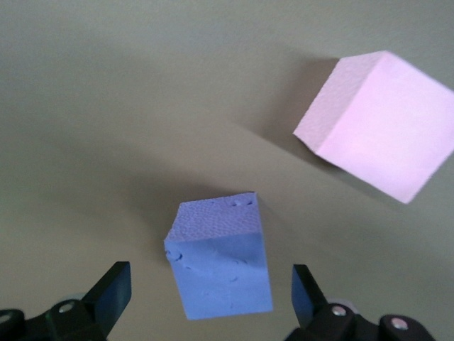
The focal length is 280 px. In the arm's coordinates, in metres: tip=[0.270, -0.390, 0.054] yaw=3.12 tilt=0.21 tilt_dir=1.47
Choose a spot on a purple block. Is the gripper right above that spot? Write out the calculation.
Purple block: pixel (213, 243)
Spot straight below the gripper: (211, 277)
Offset right in the image ~ 0.002 m
Offset up in the image ~ 0.025 m
Image right, in the arm's axes = (cos(yaw), sin(yaw)) = (cos(3.12), sin(3.12)) = (-1.000, 0.022)
Image up, in the arm's axes = (-sin(yaw), cos(yaw)) = (-0.022, -1.000)
Move = offset right * image right + offset up * image up = 0.002 * (-1.000, 0.022) + 0.025 * (-0.022, -1.000) = (-0.003, -0.025) m
New position = tip + move = (0.270, -0.390) + (-0.003, -0.025) = (0.267, -0.415) m
Length of the move = sqrt((-0.003)**2 + (-0.025)**2) = 0.025 m
Lined up (within 0.02 m)? 0.025 >= 0.02, so no
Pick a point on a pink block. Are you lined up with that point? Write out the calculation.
Pink block: pixel (379, 120)
Spot straight below the gripper: (211, 277)
Offset right in the image ~ 0.089 m
Offset up in the image ~ 0.091 m
Image right, in the arm's axes = (cos(yaw), sin(yaw)) = (cos(3.12), sin(3.12)) = (-1.000, 0.022)
Image up, in the arm's axes = (-sin(yaw), cos(yaw)) = (-0.022, -1.000)
Move = offset right * image right + offset up * image up = 0.089 * (-1.000, 0.022) + 0.091 * (-0.022, -1.000) = (-0.091, -0.089) m
New position = tip + move = (0.270, -0.390) + (-0.091, -0.089) = (0.179, -0.479) m
Length of the move = sqrt((-0.091)**2 + (-0.089)**2) = 0.127 m
Lined up (within 0.02 m)? 0.127 >= 0.02, so no
